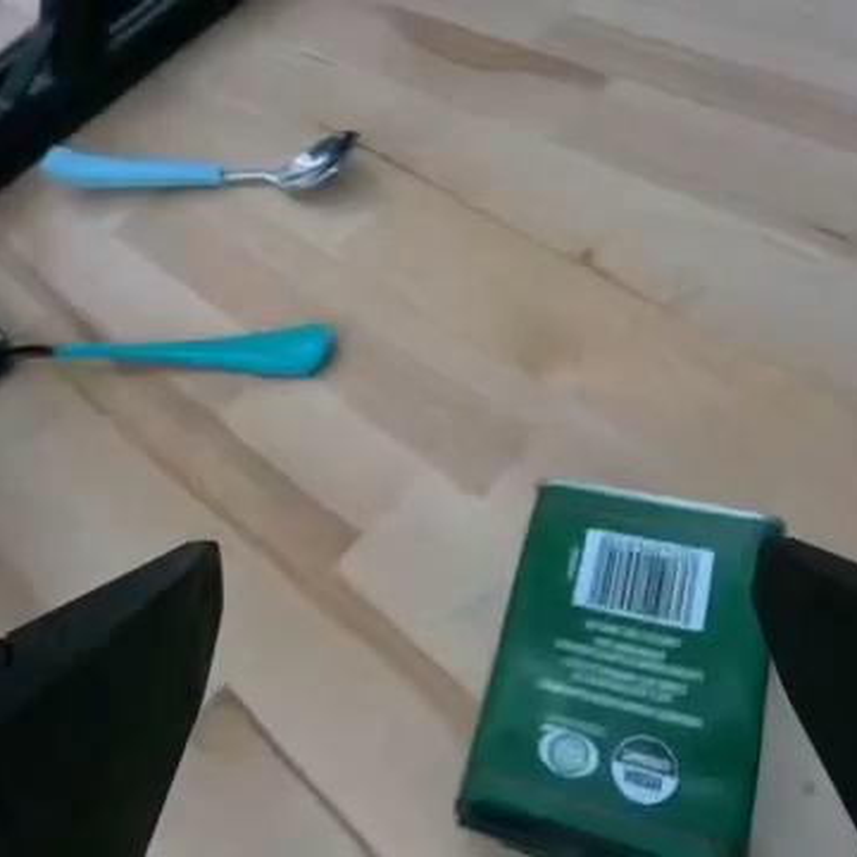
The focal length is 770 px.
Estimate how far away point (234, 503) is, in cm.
24.8
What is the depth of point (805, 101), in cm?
28.0
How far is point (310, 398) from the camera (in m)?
0.263
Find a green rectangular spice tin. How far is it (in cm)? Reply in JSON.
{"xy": [612, 762], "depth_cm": 15.6}
